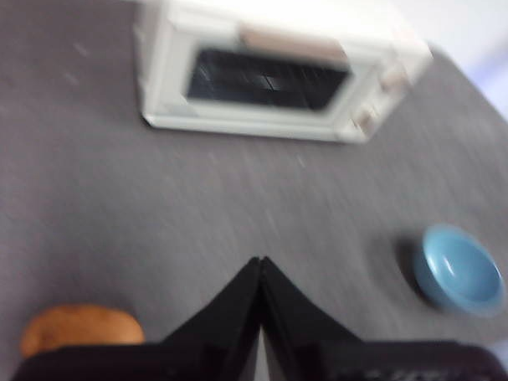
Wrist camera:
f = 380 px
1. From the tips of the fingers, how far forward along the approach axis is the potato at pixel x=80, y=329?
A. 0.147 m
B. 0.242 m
A
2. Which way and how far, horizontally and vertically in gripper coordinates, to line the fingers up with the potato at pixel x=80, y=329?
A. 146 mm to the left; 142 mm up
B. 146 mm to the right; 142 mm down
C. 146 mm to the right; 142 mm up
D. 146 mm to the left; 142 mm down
D
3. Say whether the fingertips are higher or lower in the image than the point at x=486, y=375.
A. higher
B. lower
A
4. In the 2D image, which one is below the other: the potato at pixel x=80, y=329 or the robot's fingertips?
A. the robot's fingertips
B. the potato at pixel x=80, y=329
B
